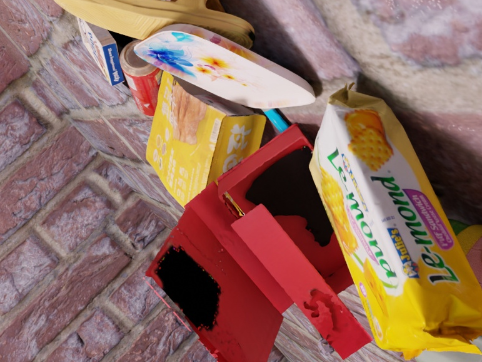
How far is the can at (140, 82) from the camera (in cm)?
96.8
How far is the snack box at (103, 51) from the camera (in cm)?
96.5
